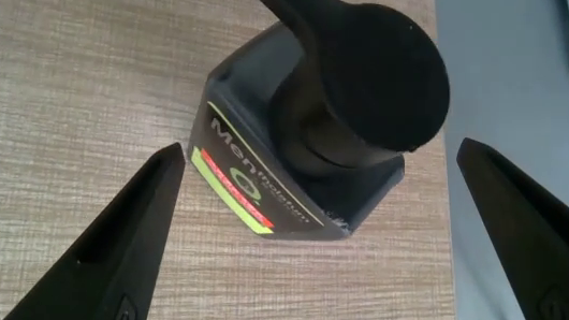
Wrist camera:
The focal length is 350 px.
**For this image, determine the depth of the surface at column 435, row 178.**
Around 255 mm.

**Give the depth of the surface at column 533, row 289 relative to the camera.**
Around 82 mm.

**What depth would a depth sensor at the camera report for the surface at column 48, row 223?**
Around 164 mm.

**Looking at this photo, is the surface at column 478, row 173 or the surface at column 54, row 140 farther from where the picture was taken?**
The surface at column 54, row 140.

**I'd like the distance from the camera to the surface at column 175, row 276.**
Around 181 mm.

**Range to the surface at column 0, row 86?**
Around 174 mm.

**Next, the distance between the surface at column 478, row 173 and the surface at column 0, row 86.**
Around 214 mm.

